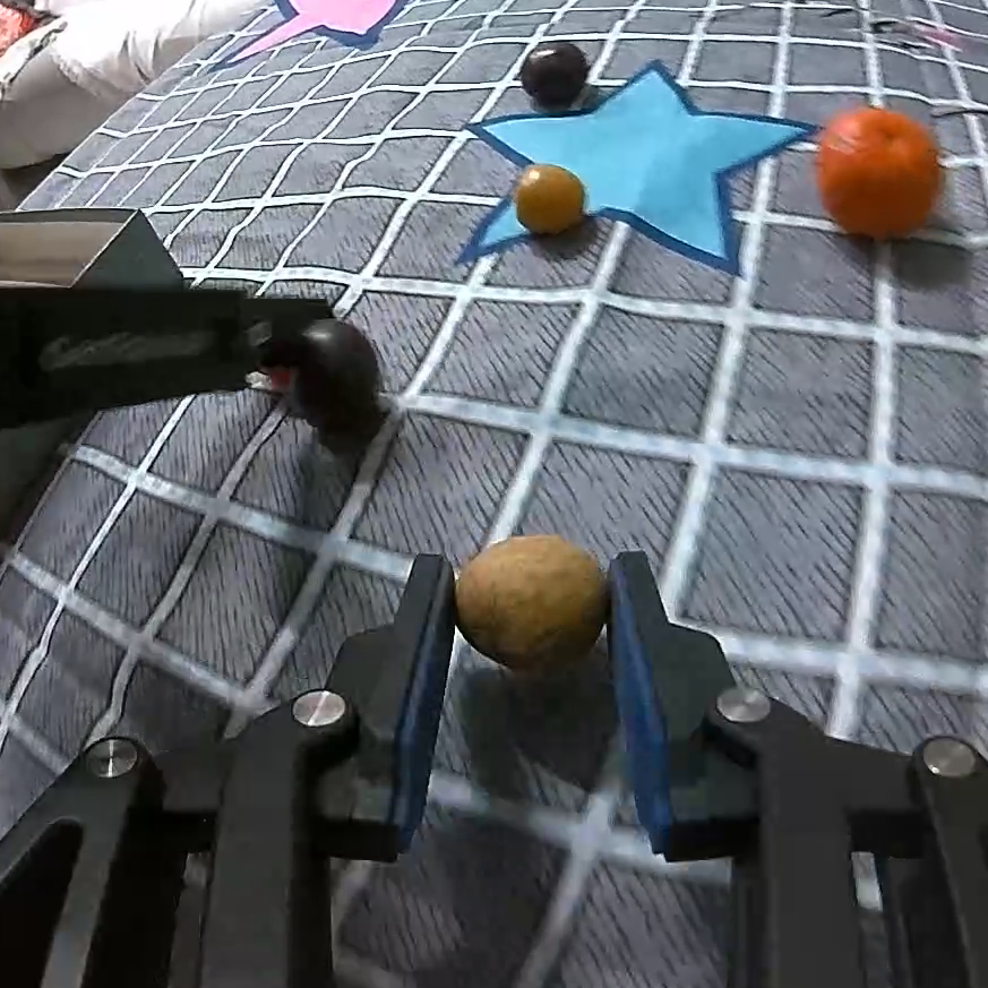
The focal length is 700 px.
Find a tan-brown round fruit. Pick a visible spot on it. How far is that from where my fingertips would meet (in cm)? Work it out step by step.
Where the fingertips would meet: pixel (532, 593), depth ~ 12.9 cm
Tan-brown round fruit: pixel (531, 603), depth ~ 10.8 cm
Ahead = object depth - fingertip depth = 10.8 - 12.9 = -2.1 cm
Right of the fingertips ~ 0.0 cm
Down from the fingertips ~ -0.4 cm
Total distance = sqrt(ahead**2 + right**2 + down**2) = sqrt((-2.1)**2 + 0.0**2 + (-0.4)**2) = 2.1 cm
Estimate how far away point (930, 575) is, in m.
0.12
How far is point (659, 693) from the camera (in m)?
0.08
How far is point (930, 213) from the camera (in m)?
0.17
